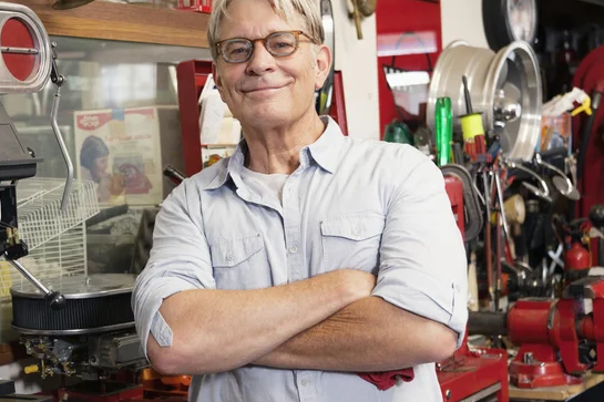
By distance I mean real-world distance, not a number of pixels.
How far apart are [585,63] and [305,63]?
14.4 feet

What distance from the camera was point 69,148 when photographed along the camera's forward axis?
3020 mm

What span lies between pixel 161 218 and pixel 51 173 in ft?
3.44

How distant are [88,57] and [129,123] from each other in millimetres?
294

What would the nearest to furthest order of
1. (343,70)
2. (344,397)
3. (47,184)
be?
(344,397), (47,184), (343,70)

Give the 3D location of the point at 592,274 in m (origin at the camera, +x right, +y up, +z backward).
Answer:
(1.27, -0.32, -4.08)

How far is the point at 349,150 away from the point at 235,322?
47 cm

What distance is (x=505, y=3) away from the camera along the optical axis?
5200mm

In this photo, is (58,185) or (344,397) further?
(58,185)

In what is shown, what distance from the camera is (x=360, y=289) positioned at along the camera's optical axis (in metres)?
1.76

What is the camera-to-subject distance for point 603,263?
503 cm

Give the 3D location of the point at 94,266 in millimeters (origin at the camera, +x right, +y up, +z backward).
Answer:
(-682, -215, -3051)

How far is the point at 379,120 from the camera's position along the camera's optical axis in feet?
14.0

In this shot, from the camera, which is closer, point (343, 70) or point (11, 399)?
point (11, 399)

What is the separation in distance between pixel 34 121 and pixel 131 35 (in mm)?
427

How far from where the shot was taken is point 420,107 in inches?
180

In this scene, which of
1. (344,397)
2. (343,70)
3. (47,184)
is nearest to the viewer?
(344,397)

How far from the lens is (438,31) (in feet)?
15.7

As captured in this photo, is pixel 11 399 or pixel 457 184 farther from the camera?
pixel 457 184

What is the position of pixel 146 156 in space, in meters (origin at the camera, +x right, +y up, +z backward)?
(-0.55, 0.16, -3.27)

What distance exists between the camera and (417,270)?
1739mm

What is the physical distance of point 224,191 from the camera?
6.51 ft

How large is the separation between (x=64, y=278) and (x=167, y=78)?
3.31 ft
